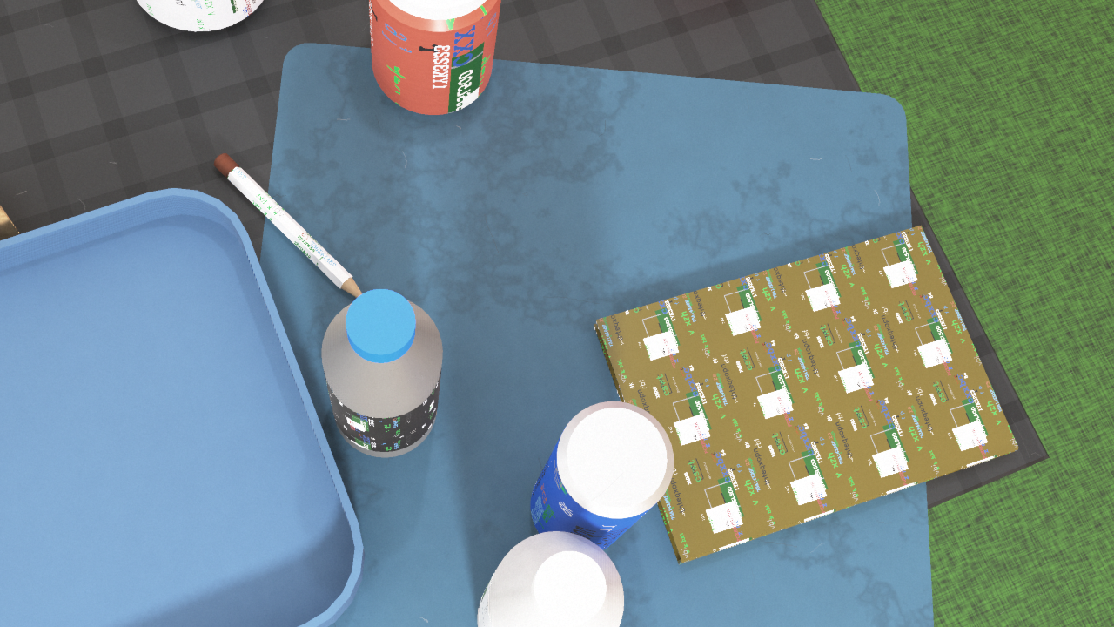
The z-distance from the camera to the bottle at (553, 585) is 52.9 centimetres.
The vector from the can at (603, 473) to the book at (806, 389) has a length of 19.8 centimetres.
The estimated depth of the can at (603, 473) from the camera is 56.6 centimetres.
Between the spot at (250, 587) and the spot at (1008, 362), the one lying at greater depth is the spot at (1008, 362).
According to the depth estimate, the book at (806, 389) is 72.1 centimetres from the camera.
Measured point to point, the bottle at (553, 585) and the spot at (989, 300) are 118.7 centimetres apart.
